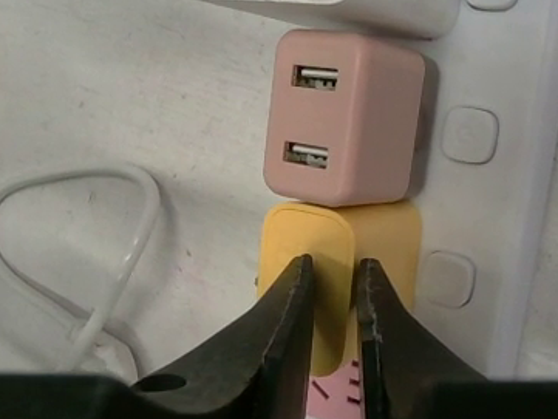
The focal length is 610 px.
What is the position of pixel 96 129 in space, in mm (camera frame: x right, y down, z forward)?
(-86, -39, 304)

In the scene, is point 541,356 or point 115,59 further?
point 115,59

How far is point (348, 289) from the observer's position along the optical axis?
5.60 inches

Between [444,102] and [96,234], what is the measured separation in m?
0.20

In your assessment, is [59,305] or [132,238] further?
[59,305]

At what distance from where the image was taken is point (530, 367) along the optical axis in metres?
0.19

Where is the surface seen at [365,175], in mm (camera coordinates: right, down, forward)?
(21, -8, 141)

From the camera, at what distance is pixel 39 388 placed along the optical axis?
36mm

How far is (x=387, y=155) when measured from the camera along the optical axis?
0.481 feet

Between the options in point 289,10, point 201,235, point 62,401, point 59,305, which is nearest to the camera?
point 62,401

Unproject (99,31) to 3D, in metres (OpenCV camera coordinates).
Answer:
(-0.083, -0.083, 0.296)

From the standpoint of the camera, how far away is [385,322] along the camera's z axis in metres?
0.10

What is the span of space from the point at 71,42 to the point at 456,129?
0.22 meters

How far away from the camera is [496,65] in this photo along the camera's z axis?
15.6 centimetres

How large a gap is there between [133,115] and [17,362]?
17.2 cm

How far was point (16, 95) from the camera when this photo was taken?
340 millimetres

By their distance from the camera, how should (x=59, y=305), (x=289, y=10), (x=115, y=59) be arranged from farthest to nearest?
(x=59, y=305) > (x=115, y=59) > (x=289, y=10)

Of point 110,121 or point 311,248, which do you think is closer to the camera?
point 311,248

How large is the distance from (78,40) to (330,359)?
225 millimetres

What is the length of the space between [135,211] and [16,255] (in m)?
0.10

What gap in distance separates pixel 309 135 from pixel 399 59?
0.03 m

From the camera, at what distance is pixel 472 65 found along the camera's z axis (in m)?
0.16

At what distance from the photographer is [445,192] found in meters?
0.17
